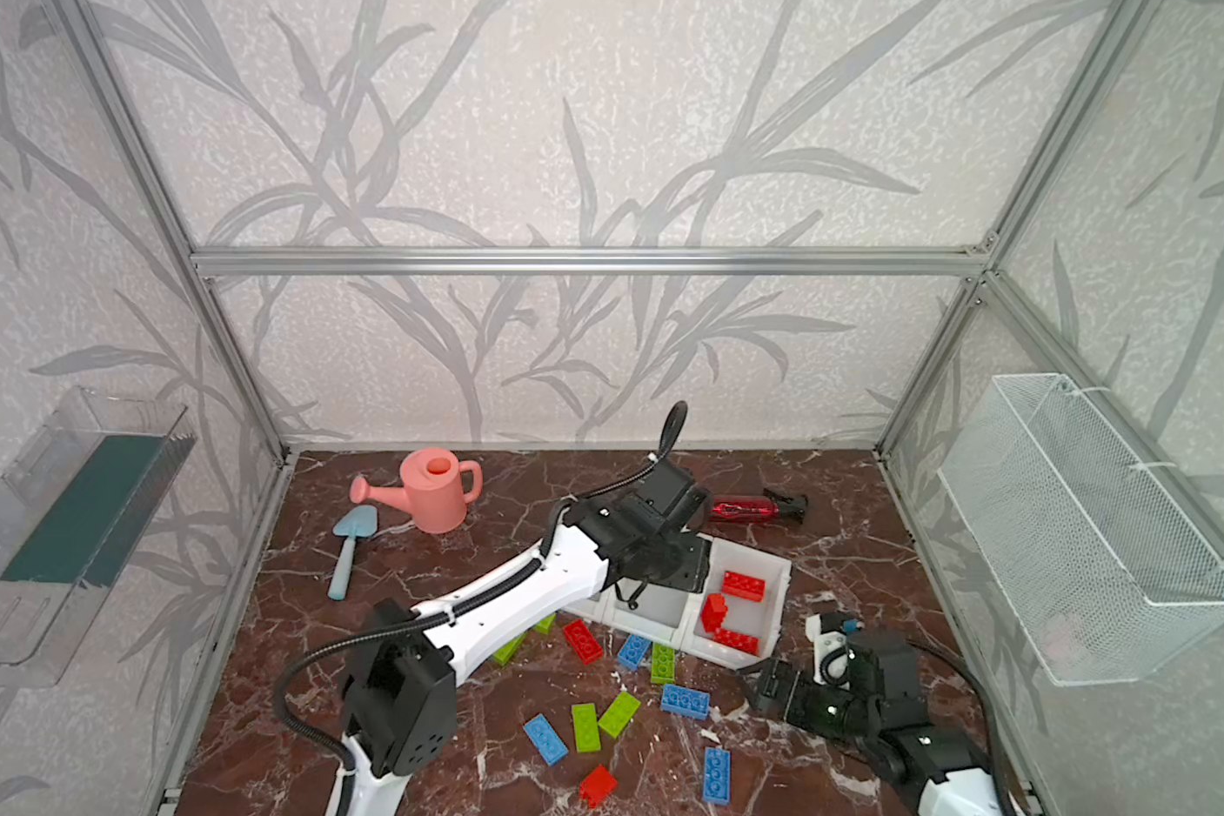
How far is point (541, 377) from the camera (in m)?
1.157
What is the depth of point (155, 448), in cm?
72.2
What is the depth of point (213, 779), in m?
0.848
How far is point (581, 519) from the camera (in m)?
0.615
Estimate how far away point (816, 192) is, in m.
0.911
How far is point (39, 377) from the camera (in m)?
0.710
